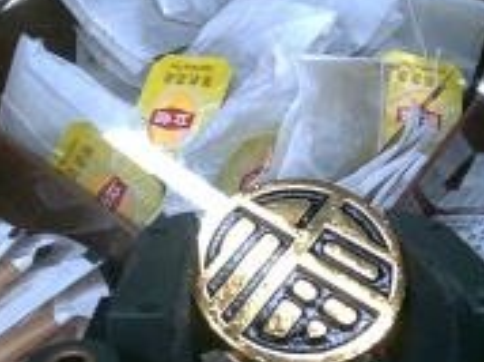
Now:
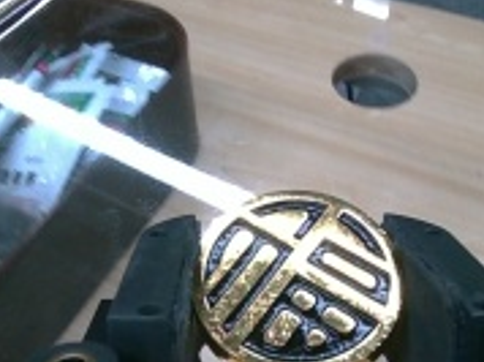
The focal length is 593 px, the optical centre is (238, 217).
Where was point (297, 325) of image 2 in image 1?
moved
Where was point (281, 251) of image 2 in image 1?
moved
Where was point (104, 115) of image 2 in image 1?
out of view
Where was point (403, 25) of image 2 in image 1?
out of view
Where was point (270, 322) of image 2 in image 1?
moved
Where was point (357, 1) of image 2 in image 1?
out of view
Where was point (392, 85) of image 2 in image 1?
out of view
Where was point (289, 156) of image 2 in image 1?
out of view
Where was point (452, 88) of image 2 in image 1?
out of view
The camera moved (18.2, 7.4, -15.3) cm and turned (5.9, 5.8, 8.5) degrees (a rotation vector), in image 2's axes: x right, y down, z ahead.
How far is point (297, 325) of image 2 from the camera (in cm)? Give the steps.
In image 1: it moved, so can't triangulate
Depth ≈ 8.7 cm
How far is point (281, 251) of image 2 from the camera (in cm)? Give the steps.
In image 1: it moved, so can't triangulate
Depth ≈ 9.2 cm
